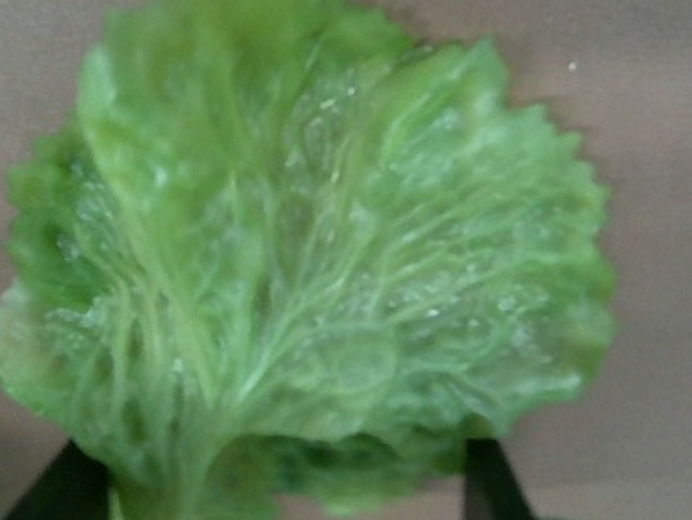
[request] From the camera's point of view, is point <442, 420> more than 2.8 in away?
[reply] yep
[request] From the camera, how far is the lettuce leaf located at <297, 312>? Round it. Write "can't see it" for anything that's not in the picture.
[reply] ~5 in
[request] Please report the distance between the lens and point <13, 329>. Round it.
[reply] ~5 in
